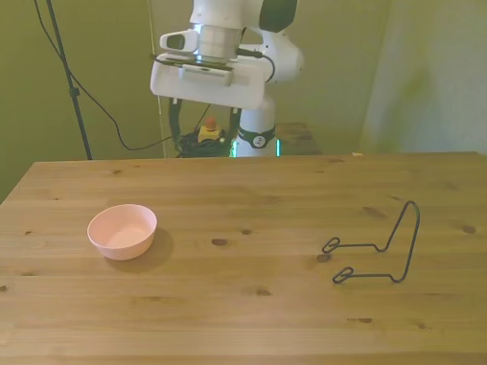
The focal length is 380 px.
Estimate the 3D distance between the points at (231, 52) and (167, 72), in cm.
11.6
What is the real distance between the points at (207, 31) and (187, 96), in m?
0.12
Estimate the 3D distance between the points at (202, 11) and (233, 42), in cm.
6.8
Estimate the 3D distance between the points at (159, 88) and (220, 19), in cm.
15.4
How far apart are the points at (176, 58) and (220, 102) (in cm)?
10.3
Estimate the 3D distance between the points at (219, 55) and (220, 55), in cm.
0.2
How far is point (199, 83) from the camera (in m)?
0.65
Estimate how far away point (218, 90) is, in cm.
65.0
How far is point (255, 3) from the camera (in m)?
0.64
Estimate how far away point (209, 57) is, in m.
0.61
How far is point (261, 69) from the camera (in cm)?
63.3
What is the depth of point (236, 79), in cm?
64.2
